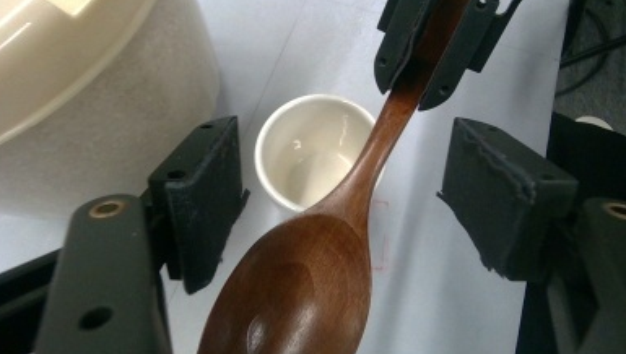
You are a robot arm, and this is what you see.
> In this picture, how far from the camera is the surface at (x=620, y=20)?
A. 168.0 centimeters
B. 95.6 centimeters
B.
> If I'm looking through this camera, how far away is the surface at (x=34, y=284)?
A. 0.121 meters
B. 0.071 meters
B.
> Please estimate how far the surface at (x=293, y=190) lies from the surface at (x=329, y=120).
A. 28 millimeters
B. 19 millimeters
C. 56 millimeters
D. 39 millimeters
C.
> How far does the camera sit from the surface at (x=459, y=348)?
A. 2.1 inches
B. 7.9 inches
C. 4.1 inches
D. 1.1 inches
B.
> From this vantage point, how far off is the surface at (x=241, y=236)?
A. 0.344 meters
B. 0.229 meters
B.
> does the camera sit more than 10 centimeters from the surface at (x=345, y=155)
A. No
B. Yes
B.
